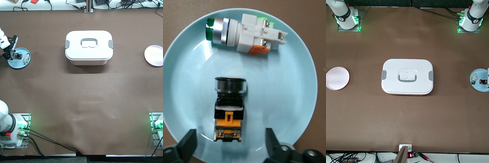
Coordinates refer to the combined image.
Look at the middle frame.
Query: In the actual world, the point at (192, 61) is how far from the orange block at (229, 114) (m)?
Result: I'd say 0.075 metres.
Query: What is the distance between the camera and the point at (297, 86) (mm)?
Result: Looks like 171 millimetres.
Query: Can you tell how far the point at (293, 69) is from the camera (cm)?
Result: It's about 16.9 centimetres away.
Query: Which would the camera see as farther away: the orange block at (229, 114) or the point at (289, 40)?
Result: That's the point at (289, 40).
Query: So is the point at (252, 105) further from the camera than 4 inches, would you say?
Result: Yep
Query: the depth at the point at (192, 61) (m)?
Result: About 0.151 metres.
